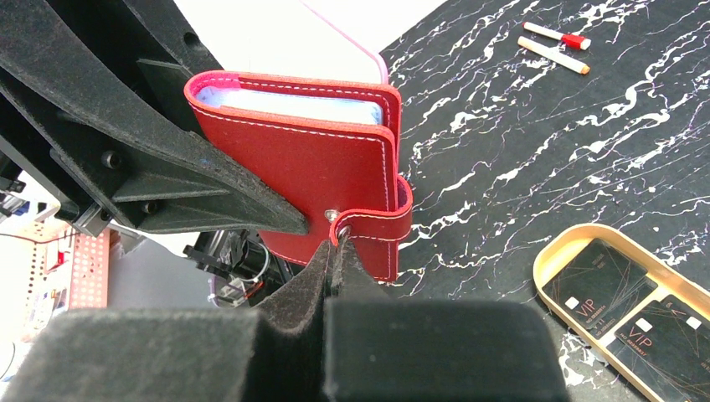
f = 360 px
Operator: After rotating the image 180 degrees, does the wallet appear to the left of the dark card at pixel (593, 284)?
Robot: no
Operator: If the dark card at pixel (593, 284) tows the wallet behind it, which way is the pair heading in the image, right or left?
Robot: right
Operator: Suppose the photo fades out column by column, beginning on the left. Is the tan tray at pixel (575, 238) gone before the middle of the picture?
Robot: no
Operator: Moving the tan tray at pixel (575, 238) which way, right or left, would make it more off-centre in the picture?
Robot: right
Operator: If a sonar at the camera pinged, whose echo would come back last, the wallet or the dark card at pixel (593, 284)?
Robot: the dark card
